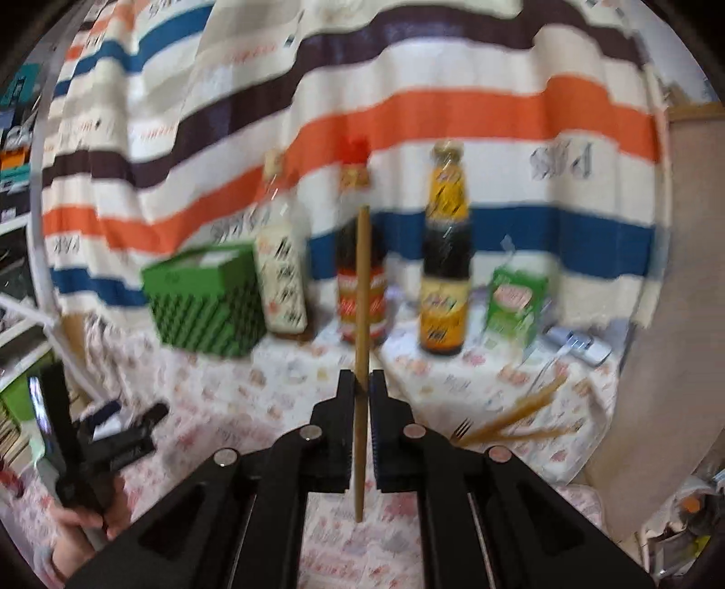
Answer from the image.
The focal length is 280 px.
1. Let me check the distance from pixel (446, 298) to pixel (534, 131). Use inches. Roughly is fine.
9
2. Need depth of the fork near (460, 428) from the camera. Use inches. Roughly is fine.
13
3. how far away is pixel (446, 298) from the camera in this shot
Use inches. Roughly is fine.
12
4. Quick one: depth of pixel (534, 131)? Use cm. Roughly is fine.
23
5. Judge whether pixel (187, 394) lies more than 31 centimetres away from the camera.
yes
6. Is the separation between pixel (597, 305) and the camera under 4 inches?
no
